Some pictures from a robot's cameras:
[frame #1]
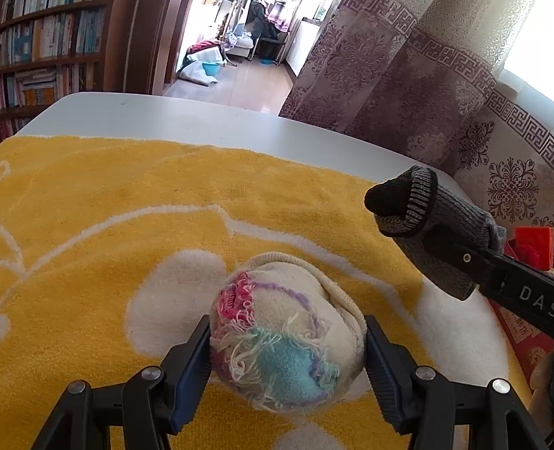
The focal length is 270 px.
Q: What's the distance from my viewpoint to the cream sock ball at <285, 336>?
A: approximately 0.080 m
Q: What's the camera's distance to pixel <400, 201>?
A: approximately 0.153 m
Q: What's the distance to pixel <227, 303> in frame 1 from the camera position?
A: approximately 0.094 m
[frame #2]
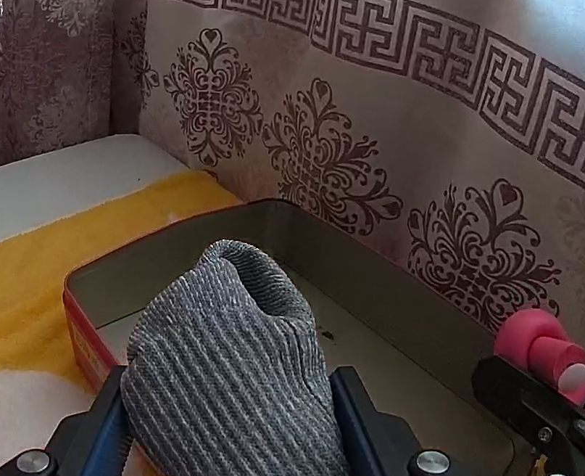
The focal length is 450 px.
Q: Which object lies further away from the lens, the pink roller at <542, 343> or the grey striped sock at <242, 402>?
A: the pink roller
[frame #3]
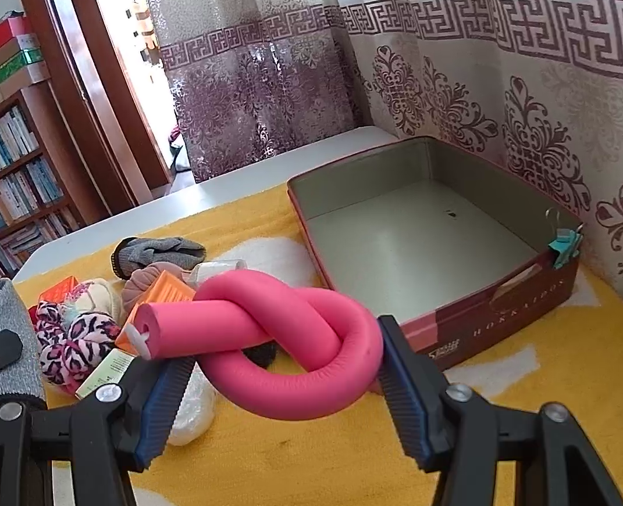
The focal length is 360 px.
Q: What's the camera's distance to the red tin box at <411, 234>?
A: approximately 0.334 m
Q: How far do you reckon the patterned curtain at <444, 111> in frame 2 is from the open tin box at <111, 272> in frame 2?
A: approximately 0.229 m
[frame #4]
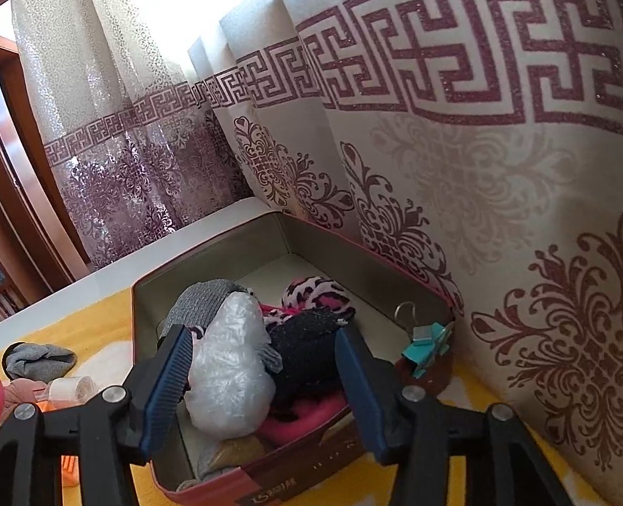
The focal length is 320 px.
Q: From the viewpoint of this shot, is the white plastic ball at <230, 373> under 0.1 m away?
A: no
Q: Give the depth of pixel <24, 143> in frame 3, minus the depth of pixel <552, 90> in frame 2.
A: 0.917 m
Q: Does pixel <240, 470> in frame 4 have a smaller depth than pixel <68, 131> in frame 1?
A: yes
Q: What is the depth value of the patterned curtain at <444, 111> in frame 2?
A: approximately 0.263 m
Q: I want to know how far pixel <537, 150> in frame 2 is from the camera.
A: approximately 0.203 m
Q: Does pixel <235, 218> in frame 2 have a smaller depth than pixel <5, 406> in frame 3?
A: no
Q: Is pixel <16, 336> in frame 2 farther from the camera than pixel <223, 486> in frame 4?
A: yes
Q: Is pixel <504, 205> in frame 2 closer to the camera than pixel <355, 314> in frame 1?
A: no
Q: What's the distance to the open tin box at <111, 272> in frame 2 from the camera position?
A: approximately 0.252 m
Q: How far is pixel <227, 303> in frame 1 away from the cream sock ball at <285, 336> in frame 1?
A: approximately 0.026 m
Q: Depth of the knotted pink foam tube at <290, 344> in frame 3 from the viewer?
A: approximately 0.095 m
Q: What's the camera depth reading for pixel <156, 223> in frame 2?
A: approximately 0.371 m
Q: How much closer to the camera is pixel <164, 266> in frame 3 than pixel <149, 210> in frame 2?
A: 0.078 m
